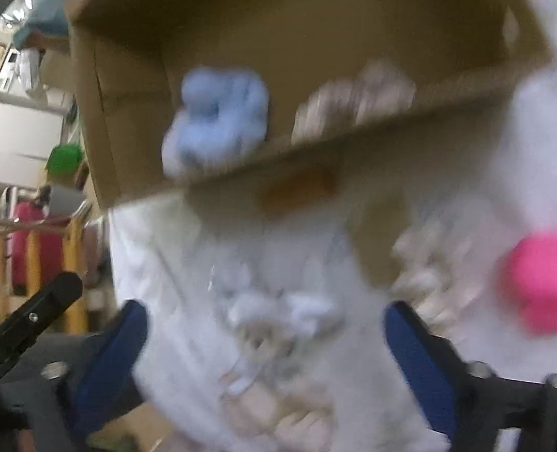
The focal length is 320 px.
z offset pixel column 193, row 28 from pixel column 317, row 198 - 1.8 inches
depth of pixel column 296, row 371 - 8.1 inches
pixel column 39, row 93 range from camera - 28.8 inches
nearer item, pixel column 313, row 193 vs pixel column 73, row 237 - pixel column 313, row 193
real distance pixel column 296, row 371 to pixel column 33, row 82 - 40.4 inches
pixel column 33, row 82 depth from viewpoint - 26.4 inches
est. distance pixel column 39, row 93 to pixel column 313, row 193 - 40.1 inches
est. distance pixel column 73, row 237 to pixel column 317, row 198 - 61.5 inches
